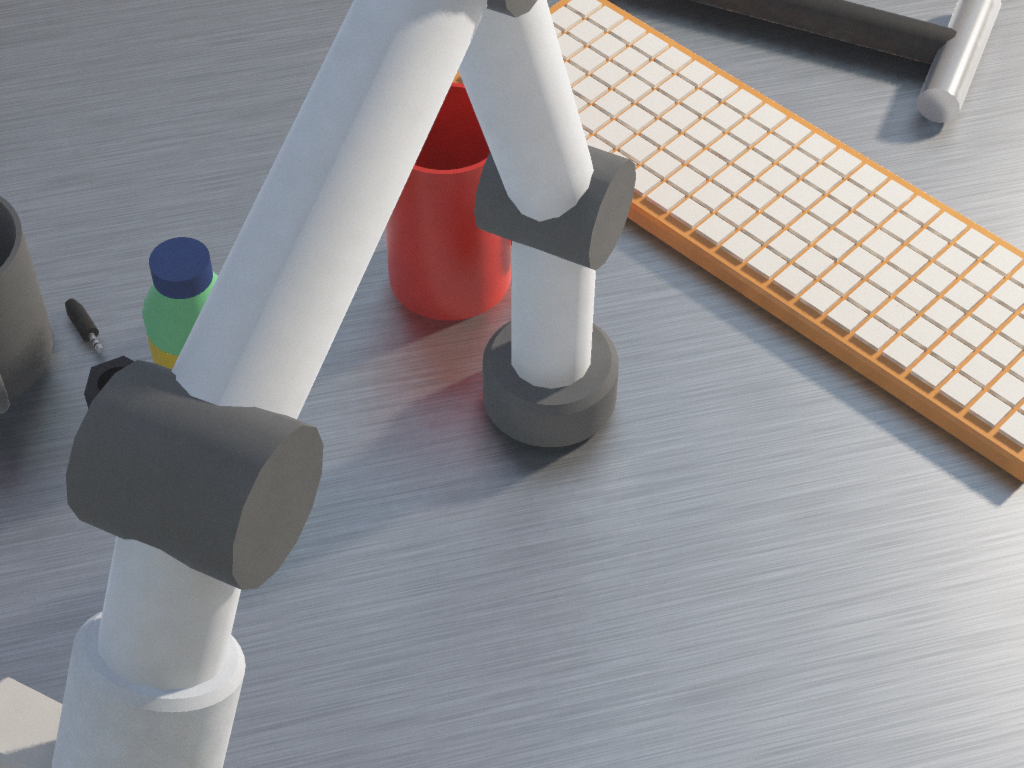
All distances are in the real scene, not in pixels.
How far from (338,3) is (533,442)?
389mm

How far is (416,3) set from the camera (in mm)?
615

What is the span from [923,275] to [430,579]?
0.335 metres

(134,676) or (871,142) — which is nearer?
(134,676)

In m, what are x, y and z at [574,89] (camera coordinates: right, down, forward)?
(0.039, -0.182, 1.128)

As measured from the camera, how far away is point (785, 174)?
1.081m

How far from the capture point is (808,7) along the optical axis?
3.835 ft

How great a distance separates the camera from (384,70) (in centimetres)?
60.5

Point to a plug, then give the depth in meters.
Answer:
[83,323], 1.016 meters

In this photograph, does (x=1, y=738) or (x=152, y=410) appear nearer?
(x=152, y=410)

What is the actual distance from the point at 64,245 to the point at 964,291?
0.517 metres

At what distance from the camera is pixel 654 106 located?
1.118 meters

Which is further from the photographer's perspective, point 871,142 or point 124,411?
point 871,142

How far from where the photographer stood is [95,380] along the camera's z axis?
38.61 inches

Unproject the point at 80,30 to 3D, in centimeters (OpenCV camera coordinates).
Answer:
(-28.0, -23.0, 118.7)

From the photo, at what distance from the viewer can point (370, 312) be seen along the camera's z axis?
1035mm

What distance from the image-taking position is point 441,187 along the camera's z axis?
0.949 meters

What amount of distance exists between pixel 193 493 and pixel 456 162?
511 millimetres
